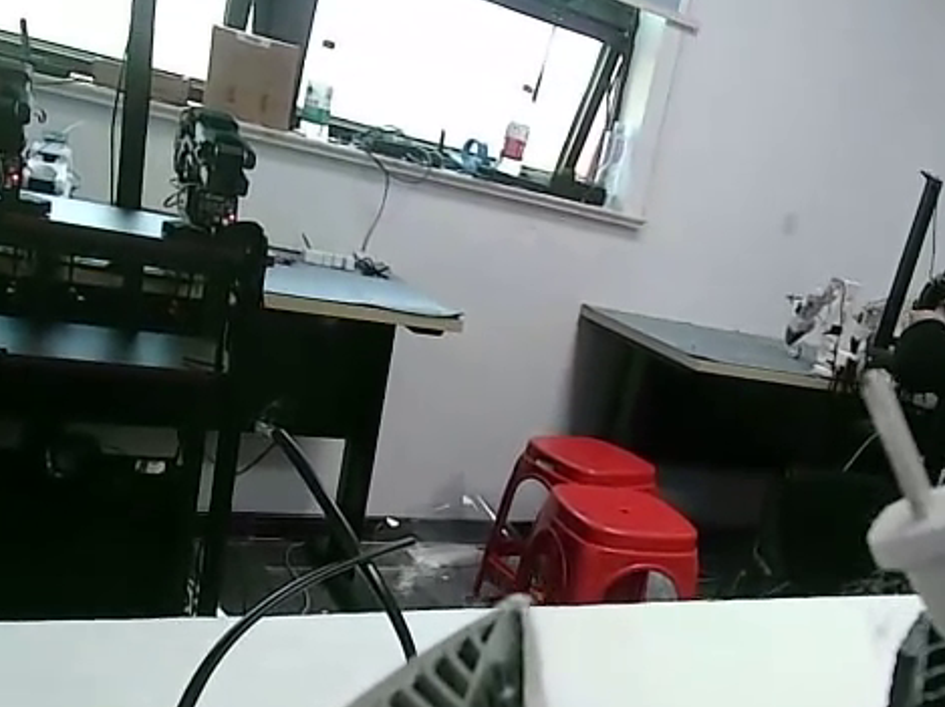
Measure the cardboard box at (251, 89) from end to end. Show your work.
True size ~ 11.3 cm
Edge pixels: (247, 121), (259, 35)
Size in pixels = sqrt((259 - 247)**2 + (121 - 35)**2) = 87 px
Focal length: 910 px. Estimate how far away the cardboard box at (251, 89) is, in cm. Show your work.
Distance = focal length * true size / size in pixels = 910 * 11.3 / 87 = 118.2 cm
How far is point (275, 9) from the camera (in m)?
1.28
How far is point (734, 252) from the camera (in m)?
1.74
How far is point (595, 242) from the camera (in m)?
1.62
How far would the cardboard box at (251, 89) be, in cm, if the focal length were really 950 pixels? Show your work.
Distance = focal length * true size / size in pixels = 950 * 11.3 / 87 = 123.4 cm
